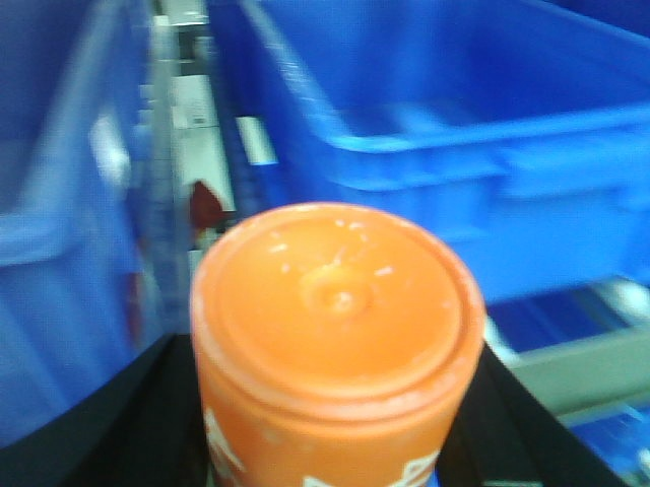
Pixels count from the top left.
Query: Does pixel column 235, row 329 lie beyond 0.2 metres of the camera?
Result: no
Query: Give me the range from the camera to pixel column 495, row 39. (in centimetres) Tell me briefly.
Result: From the lens, pixel column 495, row 39 is about 63.8 centimetres away.
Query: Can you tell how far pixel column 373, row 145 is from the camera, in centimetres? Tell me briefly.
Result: In this image, the depth of pixel column 373, row 145 is roughly 29.1 centimetres.
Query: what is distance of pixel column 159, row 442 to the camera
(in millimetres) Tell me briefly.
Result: From where the picture was taken, pixel column 159, row 442 is about 81 millimetres away.
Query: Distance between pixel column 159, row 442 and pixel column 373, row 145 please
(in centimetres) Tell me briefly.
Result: Going straight from pixel column 159, row 442 to pixel column 373, row 145 covers 23.2 centimetres.
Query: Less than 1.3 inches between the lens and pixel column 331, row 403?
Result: no
